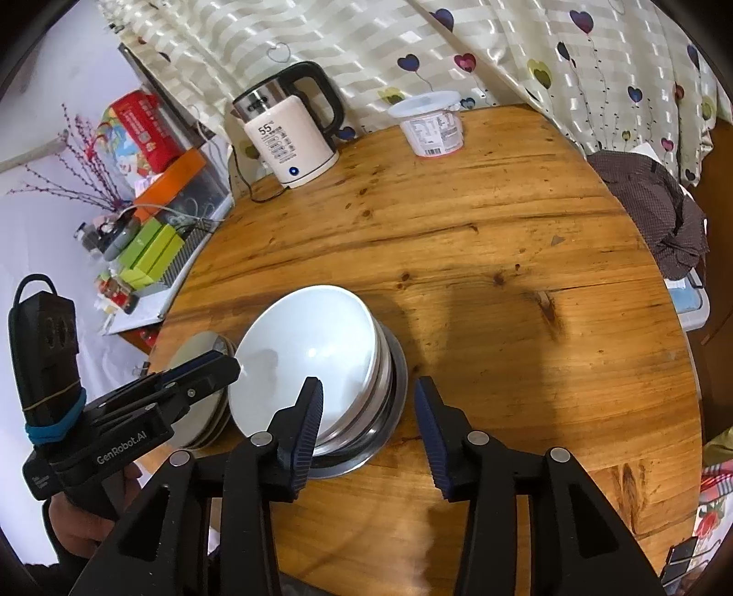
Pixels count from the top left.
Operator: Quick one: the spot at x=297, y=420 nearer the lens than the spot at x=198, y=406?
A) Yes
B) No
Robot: A
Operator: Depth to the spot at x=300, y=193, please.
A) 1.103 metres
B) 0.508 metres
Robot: B
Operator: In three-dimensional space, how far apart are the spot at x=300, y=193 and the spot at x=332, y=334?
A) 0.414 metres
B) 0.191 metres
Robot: A
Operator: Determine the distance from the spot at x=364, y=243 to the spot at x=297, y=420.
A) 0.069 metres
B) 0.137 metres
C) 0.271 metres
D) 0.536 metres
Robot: C
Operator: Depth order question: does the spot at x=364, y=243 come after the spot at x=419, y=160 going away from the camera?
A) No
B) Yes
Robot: A
